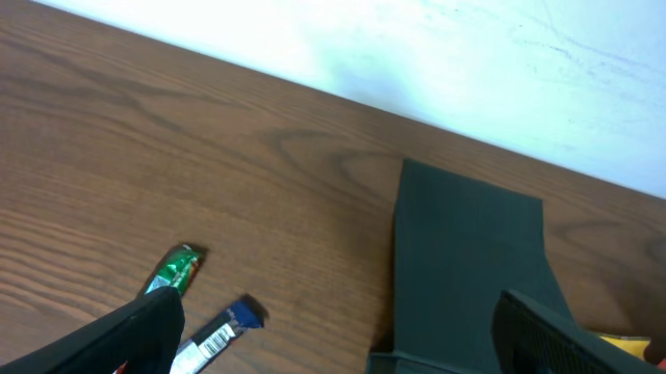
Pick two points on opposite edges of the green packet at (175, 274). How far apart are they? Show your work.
True span ≈ 3.6 cm
Endpoints: (158, 263), (189, 284)
Span in pixels = √((189 − 158)² + (284 − 263)²) = 37 px
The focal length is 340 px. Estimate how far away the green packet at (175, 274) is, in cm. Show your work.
Depth = focal length × true span ÷ span in pixels = 340 × 3.6 ÷ 37 = 33.1 cm
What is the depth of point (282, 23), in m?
0.428
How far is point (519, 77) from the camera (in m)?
0.410
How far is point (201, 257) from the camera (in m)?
0.353
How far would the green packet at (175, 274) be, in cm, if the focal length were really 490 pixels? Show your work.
Depth = focal length × true span ÷ span in pixels = 490 × 3.6 ÷ 37 = 47.7 cm
